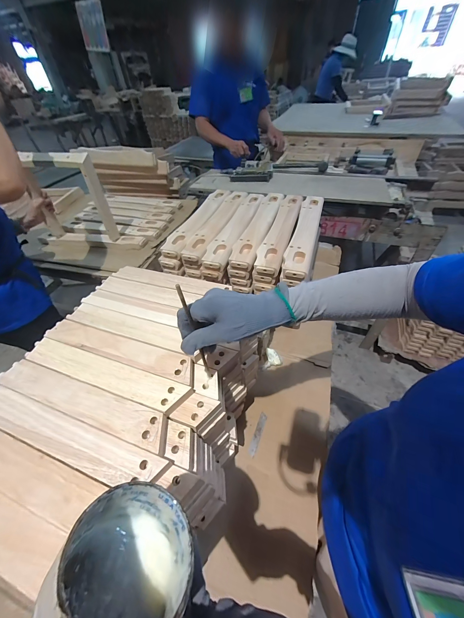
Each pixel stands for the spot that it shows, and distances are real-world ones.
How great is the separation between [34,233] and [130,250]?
22.70 inches

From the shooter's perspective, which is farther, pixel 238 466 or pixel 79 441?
pixel 238 466

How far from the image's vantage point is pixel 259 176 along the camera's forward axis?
1098 millimetres

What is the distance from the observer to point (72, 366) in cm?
37.6

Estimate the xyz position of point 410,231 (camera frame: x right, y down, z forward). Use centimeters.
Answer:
(74.7, -32.5, 97.5)

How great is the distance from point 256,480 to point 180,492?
295 millimetres

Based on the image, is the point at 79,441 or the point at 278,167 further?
the point at 278,167

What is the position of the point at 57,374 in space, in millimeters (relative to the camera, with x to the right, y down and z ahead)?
(-274, 103, 366)

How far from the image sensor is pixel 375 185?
3.505 ft

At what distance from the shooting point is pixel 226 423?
47.0 centimetres

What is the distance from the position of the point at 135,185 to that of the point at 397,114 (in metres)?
2.240

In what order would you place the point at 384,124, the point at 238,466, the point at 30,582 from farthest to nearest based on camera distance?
1. the point at 384,124
2. the point at 238,466
3. the point at 30,582

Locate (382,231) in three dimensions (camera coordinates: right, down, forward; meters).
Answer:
(0.651, -0.333, 1.009)

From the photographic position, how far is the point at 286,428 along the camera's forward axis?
557mm

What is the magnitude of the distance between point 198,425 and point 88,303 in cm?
34.4

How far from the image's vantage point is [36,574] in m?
0.217

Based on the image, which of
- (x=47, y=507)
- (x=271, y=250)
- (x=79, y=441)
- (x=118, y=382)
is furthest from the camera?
(x=271, y=250)

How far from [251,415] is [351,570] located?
31.9cm

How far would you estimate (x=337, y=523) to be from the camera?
331 mm

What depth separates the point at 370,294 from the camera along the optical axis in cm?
30.4

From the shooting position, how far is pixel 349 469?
344mm

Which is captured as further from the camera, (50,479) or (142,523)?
(50,479)

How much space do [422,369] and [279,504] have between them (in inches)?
53.30
